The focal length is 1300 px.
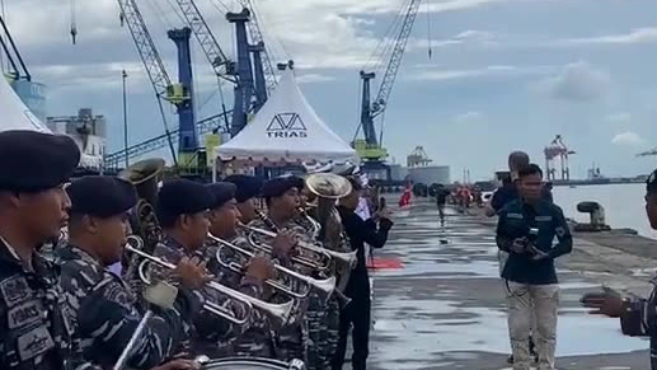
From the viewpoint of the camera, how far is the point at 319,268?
10.3 metres

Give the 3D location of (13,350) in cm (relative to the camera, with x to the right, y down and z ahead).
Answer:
(-88, 46, 358)

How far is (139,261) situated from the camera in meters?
8.68

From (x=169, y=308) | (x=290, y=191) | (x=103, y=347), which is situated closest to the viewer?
(x=103, y=347)

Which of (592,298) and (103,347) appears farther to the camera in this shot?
(592,298)

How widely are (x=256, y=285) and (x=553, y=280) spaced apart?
15.1 ft

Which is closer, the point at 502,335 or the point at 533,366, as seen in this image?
the point at 533,366

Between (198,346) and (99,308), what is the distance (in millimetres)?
2808

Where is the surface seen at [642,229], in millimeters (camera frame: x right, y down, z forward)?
(15882, 2197, 69923)

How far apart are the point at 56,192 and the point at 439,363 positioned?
1067cm

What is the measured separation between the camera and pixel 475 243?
125ft

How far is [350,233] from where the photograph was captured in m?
13.2

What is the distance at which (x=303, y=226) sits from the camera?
12096mm

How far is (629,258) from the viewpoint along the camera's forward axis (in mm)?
31996

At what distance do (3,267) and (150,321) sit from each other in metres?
1.10

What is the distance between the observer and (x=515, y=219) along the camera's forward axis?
11.6 metres

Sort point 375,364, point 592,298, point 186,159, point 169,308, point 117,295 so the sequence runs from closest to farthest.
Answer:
1. point 117,295
2. point 169,308
3. point 592,298
4. point 375,364
5. point 186,159

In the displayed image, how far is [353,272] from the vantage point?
12666 millimetres

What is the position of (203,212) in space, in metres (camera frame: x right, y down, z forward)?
(-0.72, 0.16, 7.53)

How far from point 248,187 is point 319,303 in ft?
5.91

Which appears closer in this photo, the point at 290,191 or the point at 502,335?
the point at 290,191

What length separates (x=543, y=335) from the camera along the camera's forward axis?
11640 mm

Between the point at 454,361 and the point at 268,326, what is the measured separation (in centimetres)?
697
